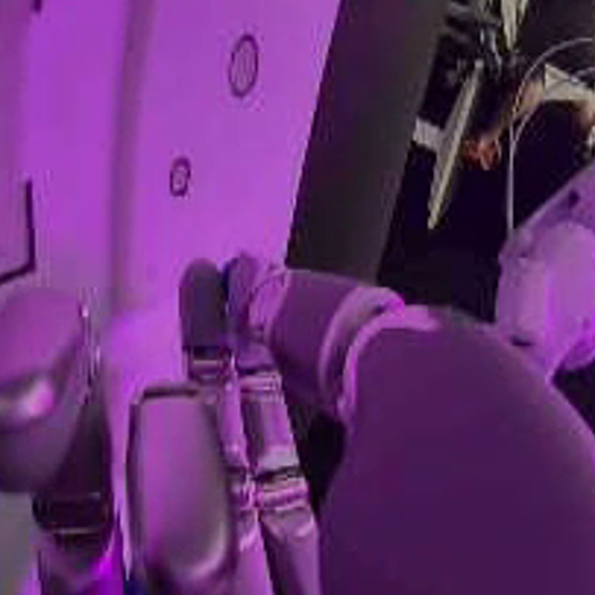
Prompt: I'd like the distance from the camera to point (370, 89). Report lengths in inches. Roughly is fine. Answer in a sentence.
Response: The camera is separated from point (370, 89) by 14 inches.

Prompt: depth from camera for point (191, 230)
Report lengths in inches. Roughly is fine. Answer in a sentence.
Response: From the viewpoint of this photo, point (191, 230) is 7 inches away.

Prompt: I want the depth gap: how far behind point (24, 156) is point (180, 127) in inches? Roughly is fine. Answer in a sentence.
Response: Point (180, 127) is more remote from the camera than point (24, 156) by 2 inches.

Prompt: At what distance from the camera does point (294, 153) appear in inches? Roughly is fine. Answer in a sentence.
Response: Looking through the camera, point (294, 153) is about 10 inches away.

